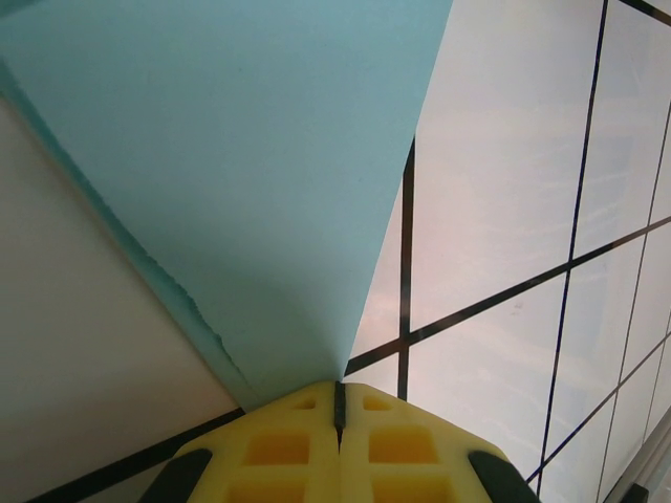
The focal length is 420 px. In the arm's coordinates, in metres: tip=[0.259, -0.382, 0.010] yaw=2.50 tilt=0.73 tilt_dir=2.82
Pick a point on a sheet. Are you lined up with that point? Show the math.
Sheet: at (241, 157)
Spot straight below the gripper: (331, 399)
Gap right in the image ≈ -0.019 m
Gap up in the image ≈ 0.056 m
Image right, in the arm's axes = (cos(yaw), sin(yaw)) = (cos(2.50), sin(2.50)) = (-0.801, 0.598)
Image up, in the arm's axes = (-sin(yaw), cos(yaw)) = (-0.598, -0.801)
Move = gap right × image right + gap up × image up = -0.019 × (-0.801, 0.598) + 0.056 × (-0.598, -0.801) = (-0.018, -0.056) m
Target = tip + move = (0.259, -0.382) + (-0.018, -0.056) = (0.241, -0.438) m
Distance to move = √((-0.018)² + (-0.056)²) = 0.059 m
Lined up (within 0.02 m)? 0.059 ≥ 0.02, so no
